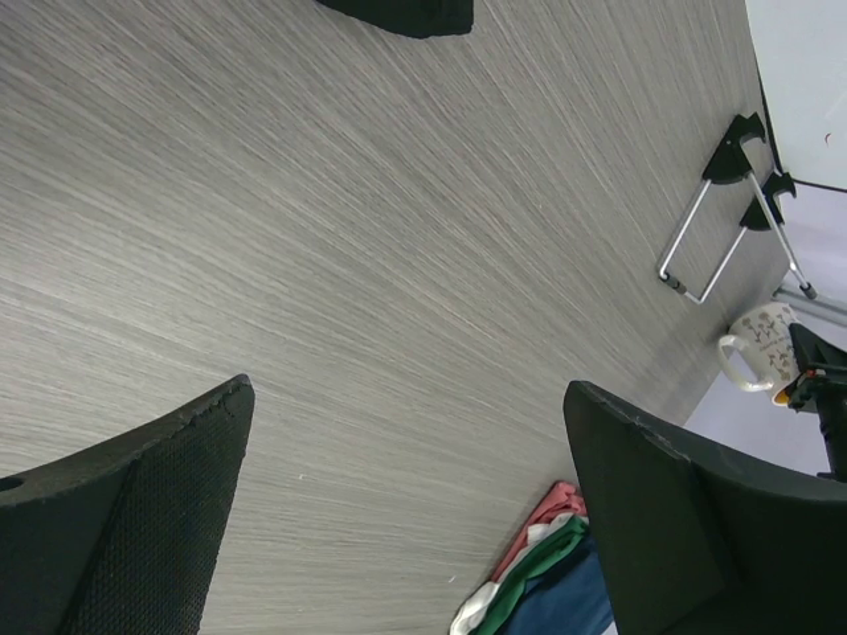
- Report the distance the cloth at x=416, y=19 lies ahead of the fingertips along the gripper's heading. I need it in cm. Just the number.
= 20.3
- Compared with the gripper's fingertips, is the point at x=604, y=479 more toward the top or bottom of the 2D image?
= bottom
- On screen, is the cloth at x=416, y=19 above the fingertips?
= yes
